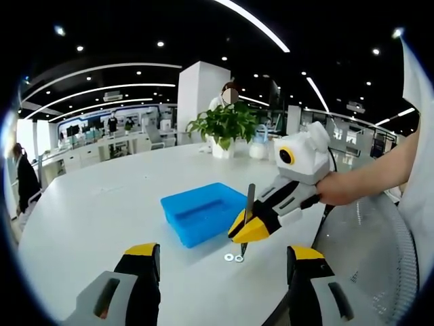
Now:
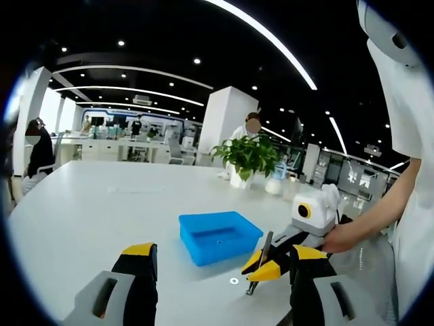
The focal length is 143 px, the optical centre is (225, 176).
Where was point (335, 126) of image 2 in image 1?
[313, 86]
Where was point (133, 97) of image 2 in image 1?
[103, 96]
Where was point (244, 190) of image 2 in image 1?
[228, 159]
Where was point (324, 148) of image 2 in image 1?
[305, 108]
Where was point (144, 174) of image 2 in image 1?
[126, 167]
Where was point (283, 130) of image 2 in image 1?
[260, 96]
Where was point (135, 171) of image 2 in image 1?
[117, 167]
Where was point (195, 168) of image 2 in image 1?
[176, 148]
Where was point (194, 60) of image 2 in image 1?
[158, 44]
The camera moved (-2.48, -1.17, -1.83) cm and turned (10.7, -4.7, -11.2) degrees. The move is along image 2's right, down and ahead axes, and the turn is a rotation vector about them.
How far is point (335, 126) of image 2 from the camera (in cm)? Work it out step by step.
In image 1: (313, 86)
Lens distortion: too large to triangulate
Depth by eye ≈ 286.0 cm
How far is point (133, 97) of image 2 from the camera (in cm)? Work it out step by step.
In image 1: (103, 96)
Lens distortion: too large to triangulate
Depth by eye ≈ 413.0 cm
